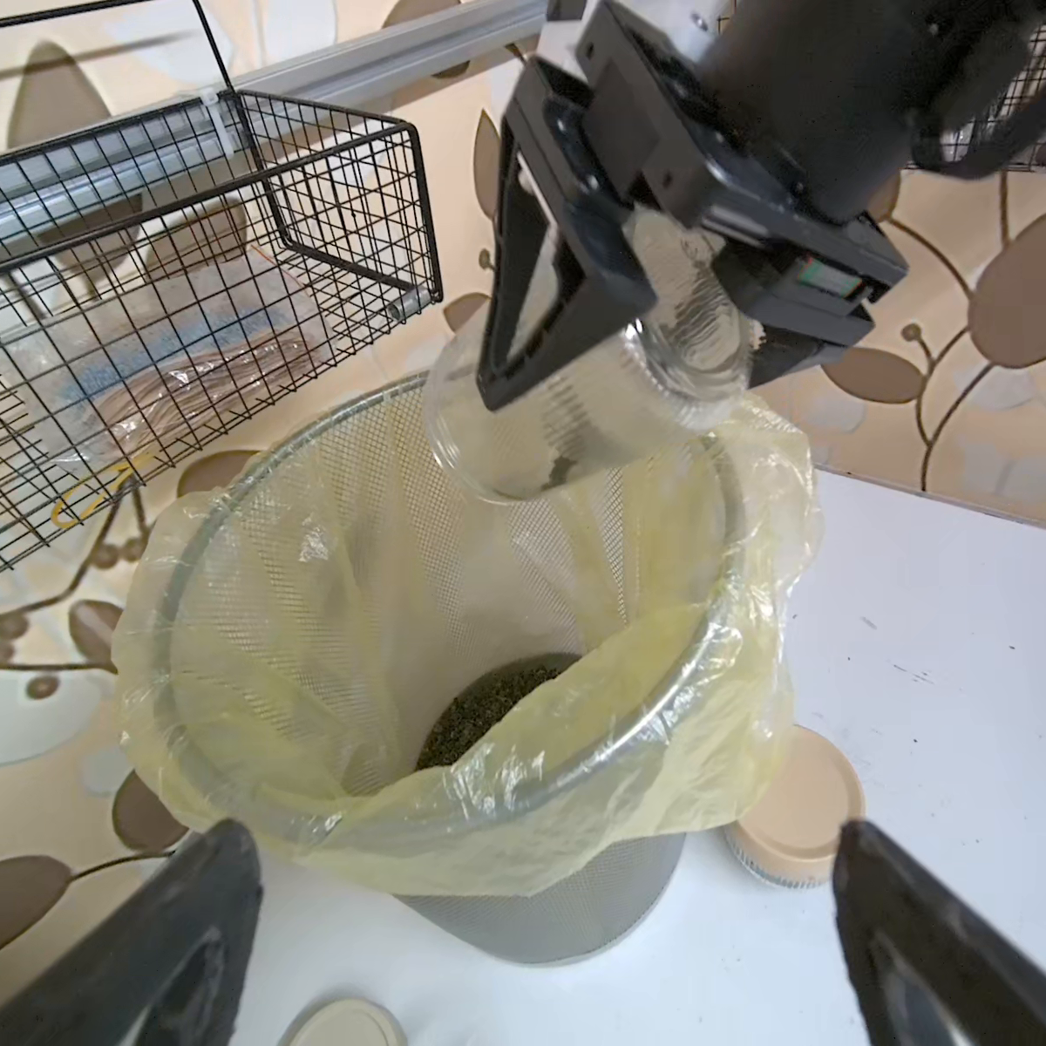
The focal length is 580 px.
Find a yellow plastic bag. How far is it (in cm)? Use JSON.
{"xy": [336, 590], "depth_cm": 35.9}
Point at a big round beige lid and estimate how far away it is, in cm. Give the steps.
Position in the image: (784, 840)
Endpoints: (761, 877), (843, 755)
Span in the image = sqrt((843 - 761)^2 + (877 - 755)^2) = 147 px
True span: about 8.4 cm
Distance = focal length * true span / span in the image = 580 * 8.4 / 147 = 33.1 cm
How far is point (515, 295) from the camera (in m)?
0.196
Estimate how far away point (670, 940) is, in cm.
37.5
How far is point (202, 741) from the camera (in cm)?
21.1
